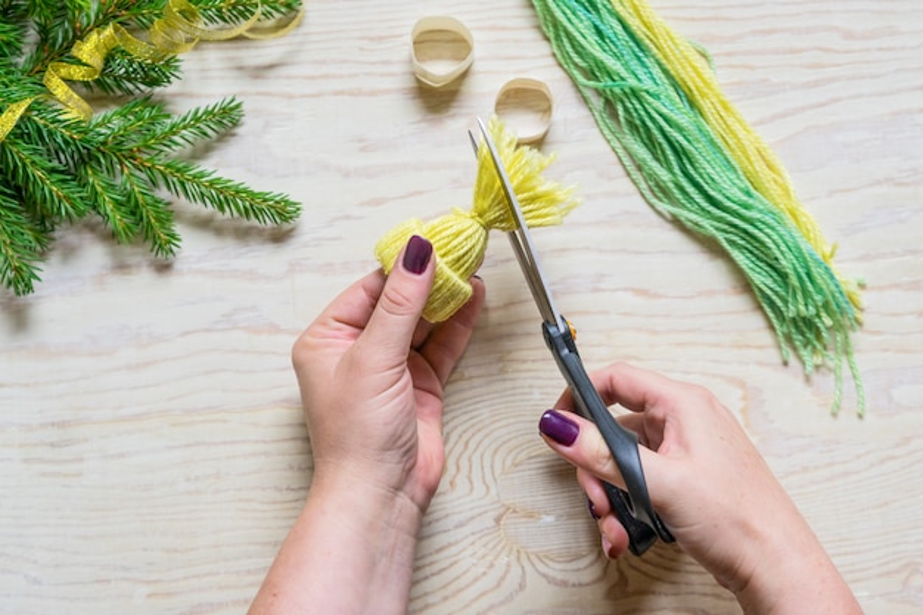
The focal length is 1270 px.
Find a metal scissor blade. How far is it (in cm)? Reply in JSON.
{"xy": [524, 241], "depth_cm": 56.3}
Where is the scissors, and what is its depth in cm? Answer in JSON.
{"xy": [581, 382], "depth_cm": 54.8}
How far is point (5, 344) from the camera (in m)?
0.618
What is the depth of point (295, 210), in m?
0.612
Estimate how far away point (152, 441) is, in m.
0.615
